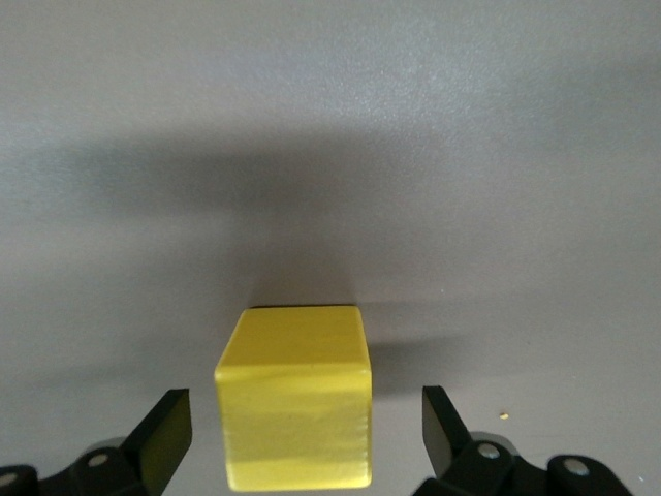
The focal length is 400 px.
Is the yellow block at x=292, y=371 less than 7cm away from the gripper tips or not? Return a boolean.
true

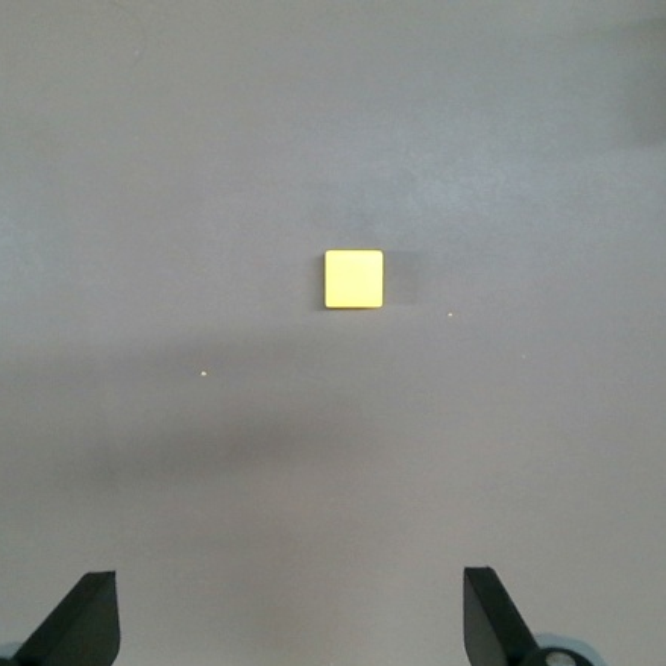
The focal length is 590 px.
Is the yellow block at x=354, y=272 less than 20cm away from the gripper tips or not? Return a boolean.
false

